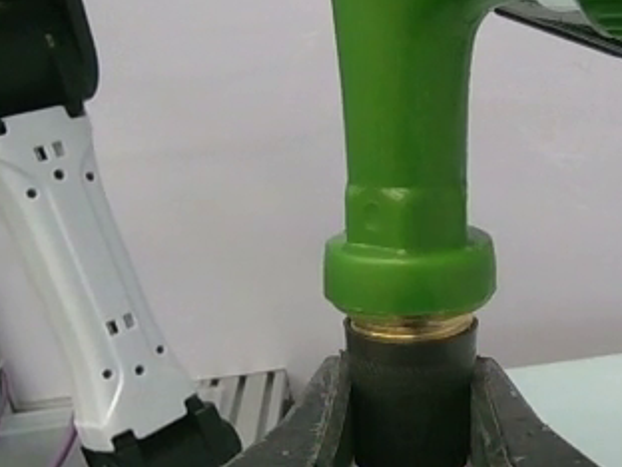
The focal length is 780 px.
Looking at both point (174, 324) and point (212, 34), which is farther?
point (174, 324)

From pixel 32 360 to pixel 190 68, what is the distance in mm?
341

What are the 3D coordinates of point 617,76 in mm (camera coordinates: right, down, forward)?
(289, -149, 716)

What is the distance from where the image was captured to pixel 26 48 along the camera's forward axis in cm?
45.3

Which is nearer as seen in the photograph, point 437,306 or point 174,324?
point 437,306

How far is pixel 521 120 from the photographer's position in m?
0.73

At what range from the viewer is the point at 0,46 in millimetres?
445

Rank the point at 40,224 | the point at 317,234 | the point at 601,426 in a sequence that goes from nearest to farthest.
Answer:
the point at 40,224
the point at 601,426
the point at 317,234

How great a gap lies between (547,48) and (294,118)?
24.5 cm

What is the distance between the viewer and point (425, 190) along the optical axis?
0.12 meters

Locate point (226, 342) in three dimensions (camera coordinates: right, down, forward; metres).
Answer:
(-0.086, 0.114, 0.828)

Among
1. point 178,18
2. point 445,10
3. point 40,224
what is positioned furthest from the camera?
point 178,18

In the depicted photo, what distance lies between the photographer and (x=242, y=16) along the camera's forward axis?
0.72 m

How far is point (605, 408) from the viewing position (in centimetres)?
66.9

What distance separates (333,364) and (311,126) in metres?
0.62

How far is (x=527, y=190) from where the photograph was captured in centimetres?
75.7

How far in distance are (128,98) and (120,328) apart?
338mm

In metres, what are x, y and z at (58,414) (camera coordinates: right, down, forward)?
(-0.254, 0.185, 0.823)

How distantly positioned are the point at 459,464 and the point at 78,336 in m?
0.37

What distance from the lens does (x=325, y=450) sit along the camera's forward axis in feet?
0.32

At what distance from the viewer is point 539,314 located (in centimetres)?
79.9

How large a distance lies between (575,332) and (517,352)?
0.215ft

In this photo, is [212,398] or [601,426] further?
[212,398]
